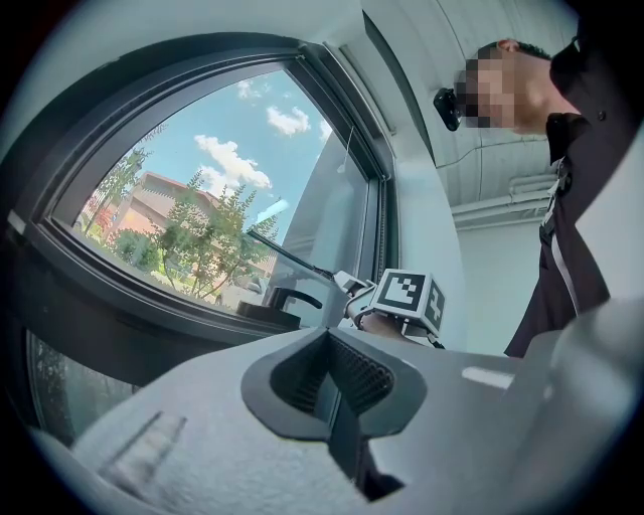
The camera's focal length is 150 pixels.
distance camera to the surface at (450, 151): 41.7 inches
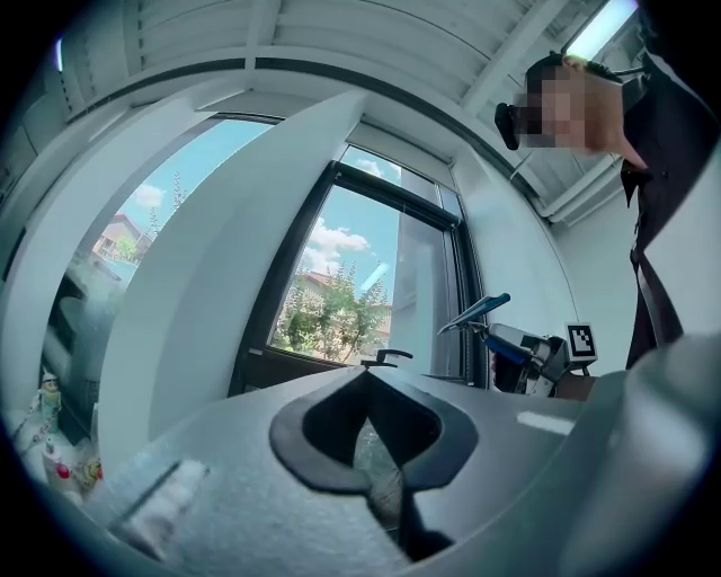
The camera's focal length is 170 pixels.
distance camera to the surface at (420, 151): 39.9 inches
